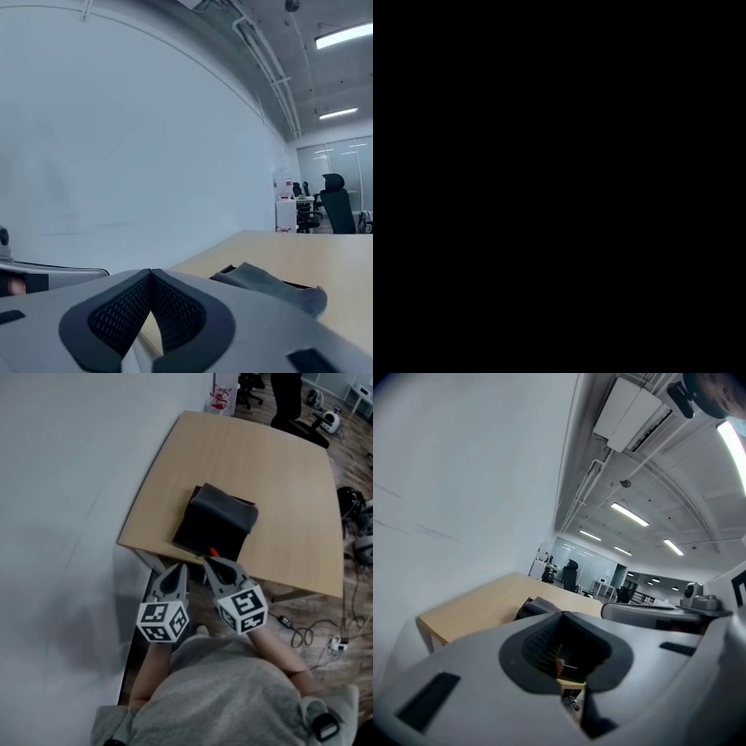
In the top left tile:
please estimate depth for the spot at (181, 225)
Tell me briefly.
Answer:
63.9 centimetres or so.
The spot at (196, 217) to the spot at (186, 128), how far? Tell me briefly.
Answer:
Roughly 46.7 centimetres.
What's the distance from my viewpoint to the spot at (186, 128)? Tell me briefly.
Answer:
The camera is 75.3 centimetres from the spot at (186, 128).
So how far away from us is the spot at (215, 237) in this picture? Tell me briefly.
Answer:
The depth is 81.5 centimetres.
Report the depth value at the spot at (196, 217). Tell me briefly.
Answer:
I'd say 72.0 centimetres.
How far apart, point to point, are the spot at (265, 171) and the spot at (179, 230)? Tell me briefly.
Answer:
That's roughly 151.9 centimetres.
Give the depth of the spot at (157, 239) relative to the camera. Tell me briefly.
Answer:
Depth: 53.6 centimetres.
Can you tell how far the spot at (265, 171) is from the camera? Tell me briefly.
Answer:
Estimated at 171.4 centimetres.
